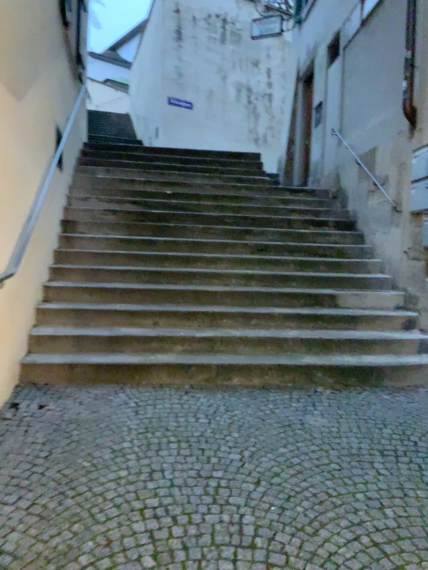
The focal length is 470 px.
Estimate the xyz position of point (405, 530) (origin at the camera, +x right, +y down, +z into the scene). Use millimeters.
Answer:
(812, 1061, 2000)

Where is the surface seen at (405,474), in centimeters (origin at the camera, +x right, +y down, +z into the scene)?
(99, 101, 244)

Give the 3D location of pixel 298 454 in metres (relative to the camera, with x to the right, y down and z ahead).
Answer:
(0.47, 0.97, 2.62)

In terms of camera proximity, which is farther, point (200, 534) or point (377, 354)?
point (377, 354)

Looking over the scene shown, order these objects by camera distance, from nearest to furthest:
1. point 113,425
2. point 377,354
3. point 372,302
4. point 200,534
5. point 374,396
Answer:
point 200,534
point 113,425
point 374,396
point 377,354
point 372,302

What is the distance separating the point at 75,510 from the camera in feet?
6.56

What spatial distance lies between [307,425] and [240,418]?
43 centimetres

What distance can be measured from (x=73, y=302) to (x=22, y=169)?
1.59 meters

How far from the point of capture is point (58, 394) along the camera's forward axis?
329 centimetres

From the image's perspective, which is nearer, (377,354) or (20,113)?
(20,113)

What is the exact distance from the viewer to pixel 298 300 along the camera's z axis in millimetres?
4637

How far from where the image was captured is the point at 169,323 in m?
4.18

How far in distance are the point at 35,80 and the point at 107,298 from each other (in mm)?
1920

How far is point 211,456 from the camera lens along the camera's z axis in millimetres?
2551

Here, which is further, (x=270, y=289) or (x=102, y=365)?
(x=270, y=289)

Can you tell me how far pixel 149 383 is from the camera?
364 centimetres

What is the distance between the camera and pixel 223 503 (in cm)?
212

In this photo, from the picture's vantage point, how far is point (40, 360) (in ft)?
11.8

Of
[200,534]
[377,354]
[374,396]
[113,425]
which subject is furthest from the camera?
[377,354]

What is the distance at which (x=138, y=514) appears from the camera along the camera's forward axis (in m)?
2.00

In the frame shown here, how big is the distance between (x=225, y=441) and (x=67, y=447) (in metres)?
0.88

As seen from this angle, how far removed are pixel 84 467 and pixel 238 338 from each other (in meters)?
2.02

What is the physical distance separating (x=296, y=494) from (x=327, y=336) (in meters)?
2.13
